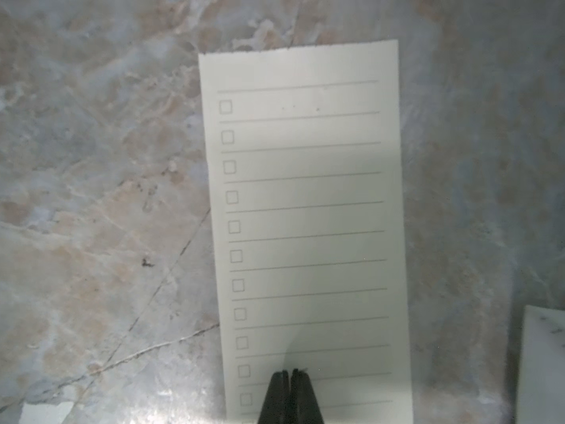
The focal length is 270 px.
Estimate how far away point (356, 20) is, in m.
0.09
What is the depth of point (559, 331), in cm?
9.0
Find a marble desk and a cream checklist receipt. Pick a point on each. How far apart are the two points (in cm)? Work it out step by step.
Marble desk: at (63, 205), depth ≈ 9.1 cm
Cream checklist receipt: at (307, 230), depth ≈ 9.6 cm
Gap across the image ≈ 8.4 cm
Depth gap = 9.6 - 9.1 = 0.5 cm
Distance = sqrt(gap across the image^2 + depth gap^2) = sqrt(8.4^2 + 0.5^2) = 8.4 cm
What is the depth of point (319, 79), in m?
0.09
